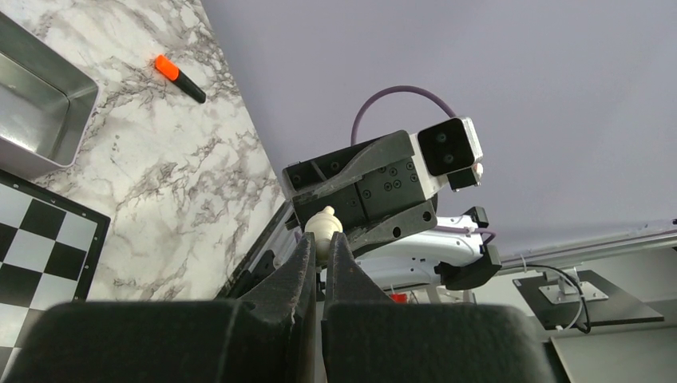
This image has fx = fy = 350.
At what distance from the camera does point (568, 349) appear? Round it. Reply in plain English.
I'd estimate 242 cm.
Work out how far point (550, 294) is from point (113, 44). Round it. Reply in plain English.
Around 97 cm.
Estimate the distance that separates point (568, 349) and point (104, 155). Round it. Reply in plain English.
roughly 298 cm
